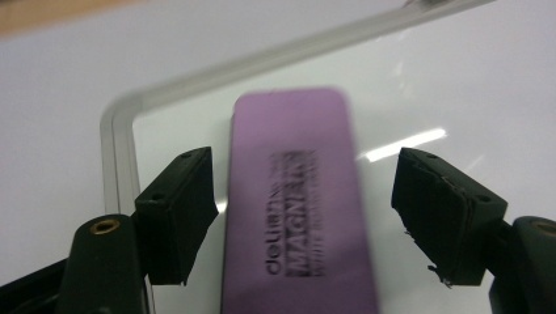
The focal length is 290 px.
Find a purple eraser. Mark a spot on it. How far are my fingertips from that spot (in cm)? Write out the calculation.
Where the fingertips would meet: pixel (302, 176), depth ≈ 11.4 cm
Purple eraser: pixel (298, 271), depth ≈ 9.7 cm
Forward = object depth − fingertip depth = 9.7 − 11.4 = -1.7 cm
Right of the fingertips ≈ -0.3 cm
Down from the fingertips ≈ 3.1 cm
Distance = √(forward² + right² + down²) = √((-1.7)² + (-0.3)² + 3.1²) = 3.5 cm
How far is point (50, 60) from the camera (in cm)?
21.0
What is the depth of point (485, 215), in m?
0.066
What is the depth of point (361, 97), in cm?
15.6
